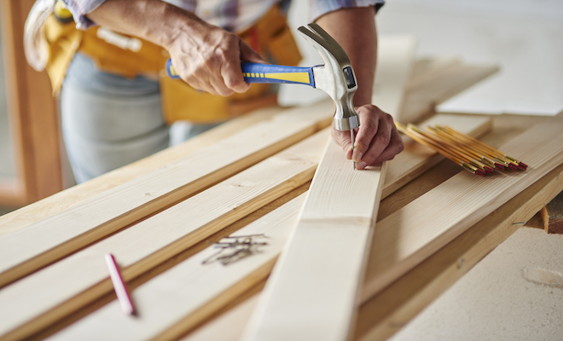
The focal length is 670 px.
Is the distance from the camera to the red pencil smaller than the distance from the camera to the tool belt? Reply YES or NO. YES
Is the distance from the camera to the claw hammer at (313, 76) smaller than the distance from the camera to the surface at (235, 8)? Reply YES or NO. YES
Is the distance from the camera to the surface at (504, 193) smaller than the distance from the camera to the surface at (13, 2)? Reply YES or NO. YES
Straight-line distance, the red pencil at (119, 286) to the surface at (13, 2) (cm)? 151.9
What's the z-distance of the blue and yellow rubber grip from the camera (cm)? 105.9
